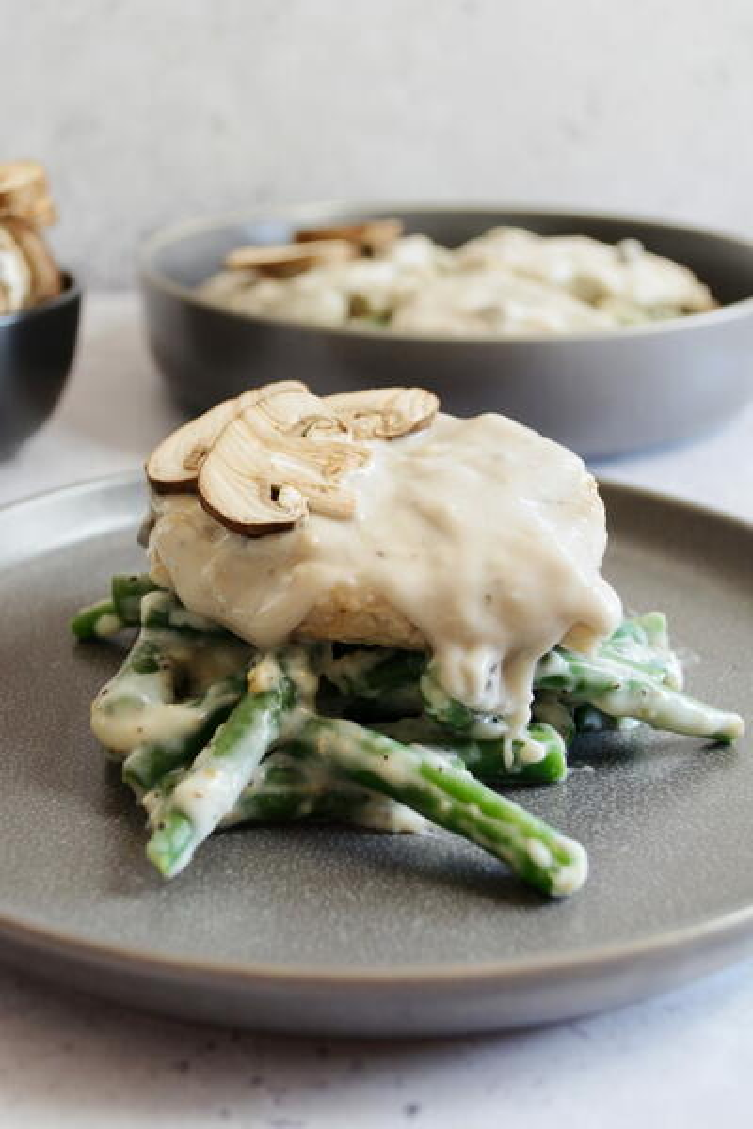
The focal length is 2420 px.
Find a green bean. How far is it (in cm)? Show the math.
Location: (450, 800)
Edges: (307, 721), (582, 875)
Span in pixels = √((582 − 307)² + (875 − 721)²) = 315 px
Physical span ≈ 6.6 cm
Distance from the camera = focal length × physical span / span in pixels = 2420 × 6.6 / 315 = 50.7 cm
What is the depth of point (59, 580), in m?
0.642
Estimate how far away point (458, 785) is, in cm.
50.7
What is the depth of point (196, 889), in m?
0.492
